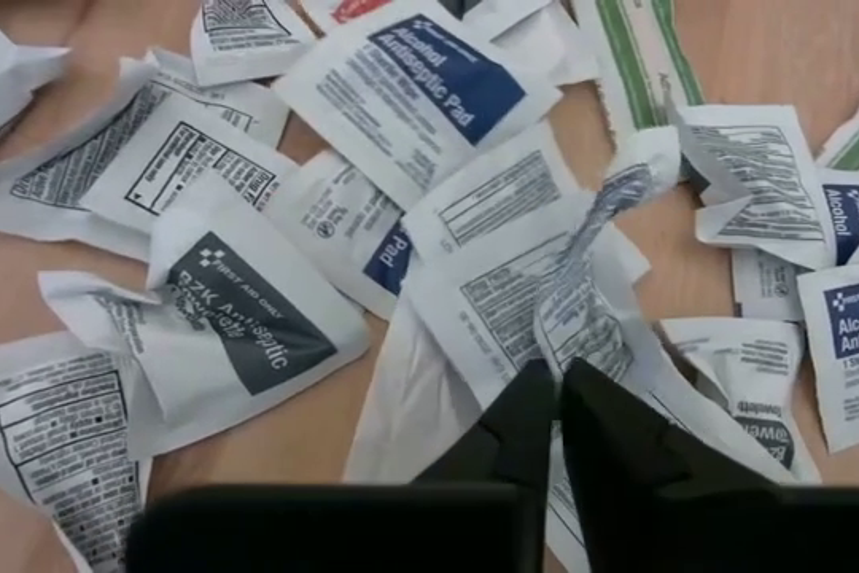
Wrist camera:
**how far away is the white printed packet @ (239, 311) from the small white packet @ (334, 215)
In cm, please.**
3.0cm

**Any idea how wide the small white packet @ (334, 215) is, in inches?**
1.0in

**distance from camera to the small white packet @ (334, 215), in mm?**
121mm

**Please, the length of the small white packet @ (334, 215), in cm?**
3.5cm

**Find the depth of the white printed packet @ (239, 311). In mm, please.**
109mm

